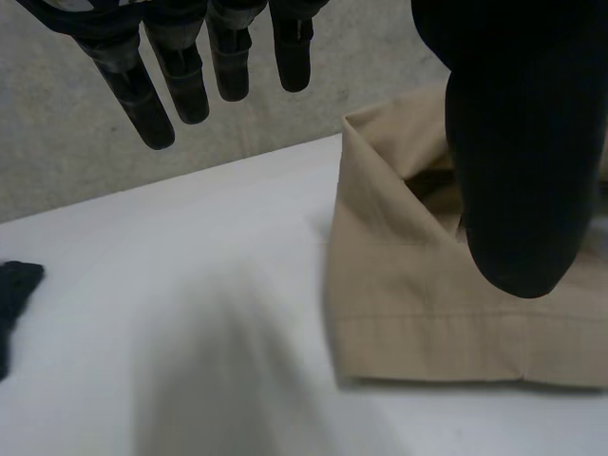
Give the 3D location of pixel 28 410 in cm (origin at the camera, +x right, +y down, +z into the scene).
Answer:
(-16.0, 10.5, 21.5)

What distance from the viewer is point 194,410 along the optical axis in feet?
0.66

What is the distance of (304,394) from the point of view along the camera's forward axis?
0.657 ft

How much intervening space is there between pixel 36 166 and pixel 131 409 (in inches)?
20.15

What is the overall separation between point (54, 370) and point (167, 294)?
88 mm

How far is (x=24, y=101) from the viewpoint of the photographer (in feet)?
1.74

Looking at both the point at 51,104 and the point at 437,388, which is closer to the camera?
the point at 437,388

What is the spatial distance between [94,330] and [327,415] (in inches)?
7.38

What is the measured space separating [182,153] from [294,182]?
262mm

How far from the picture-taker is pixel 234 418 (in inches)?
7.59

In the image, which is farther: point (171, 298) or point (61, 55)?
point (61, 55)

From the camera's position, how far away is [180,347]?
0.800 ft

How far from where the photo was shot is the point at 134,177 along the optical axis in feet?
2.03

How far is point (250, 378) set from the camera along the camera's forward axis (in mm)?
214

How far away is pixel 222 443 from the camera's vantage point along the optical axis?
18.2cm

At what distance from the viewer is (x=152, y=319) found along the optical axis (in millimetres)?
272

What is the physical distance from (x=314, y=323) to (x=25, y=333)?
21.9 centimetres

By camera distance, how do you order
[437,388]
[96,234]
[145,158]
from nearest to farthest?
[437,388], [96,234], [145,158]

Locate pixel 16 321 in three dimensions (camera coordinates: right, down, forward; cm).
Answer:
(-22.7, 7.1, 29.1)

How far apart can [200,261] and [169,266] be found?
2.9 cm

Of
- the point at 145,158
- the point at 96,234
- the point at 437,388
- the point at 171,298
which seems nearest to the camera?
the point at 437,388

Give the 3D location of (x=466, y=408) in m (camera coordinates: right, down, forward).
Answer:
(0.079, 0.087, 0.181)

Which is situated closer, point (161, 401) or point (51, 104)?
point (161, 401)
